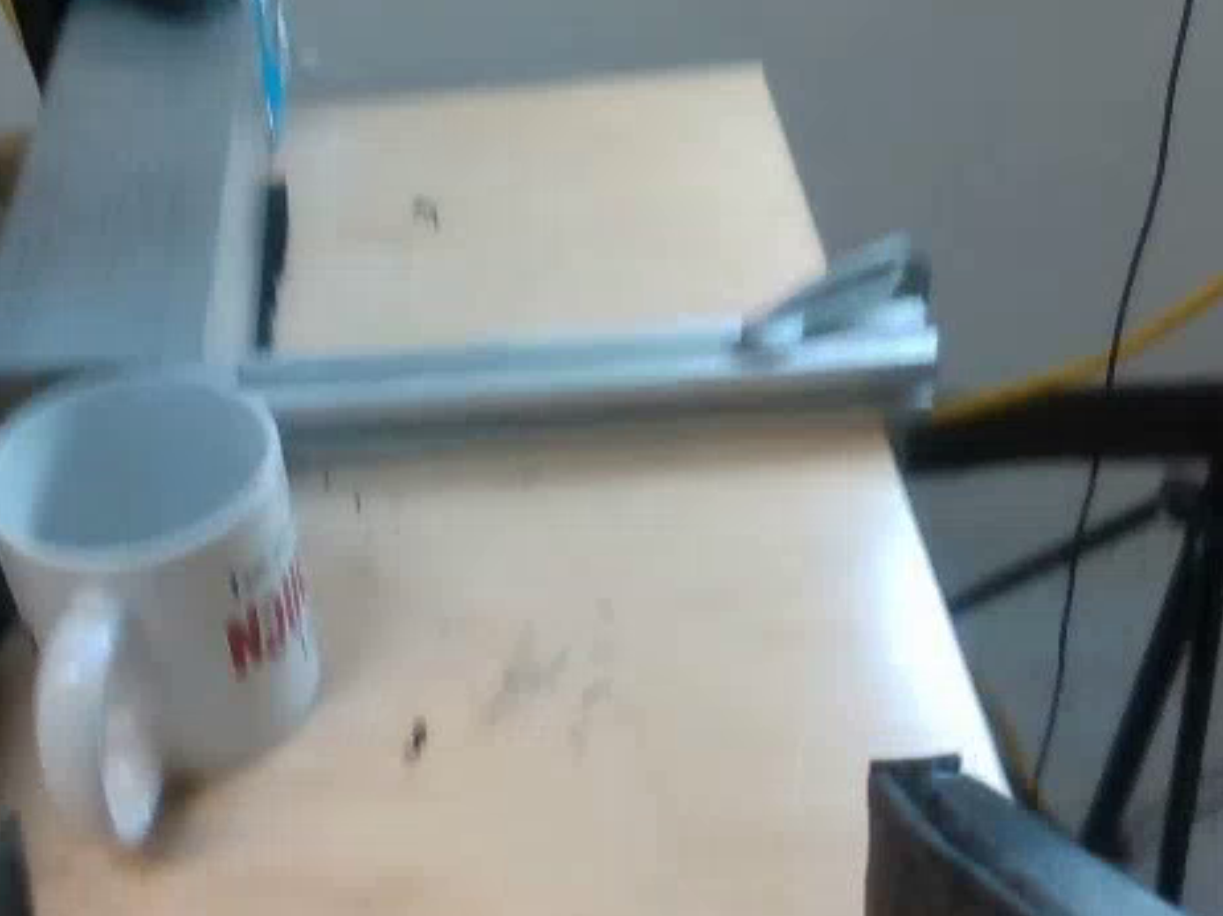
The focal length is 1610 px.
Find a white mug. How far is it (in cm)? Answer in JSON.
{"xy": [136, 509], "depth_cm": 47.4}
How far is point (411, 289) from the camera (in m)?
0.65
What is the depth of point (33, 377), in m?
0.49
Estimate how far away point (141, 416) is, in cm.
46.6
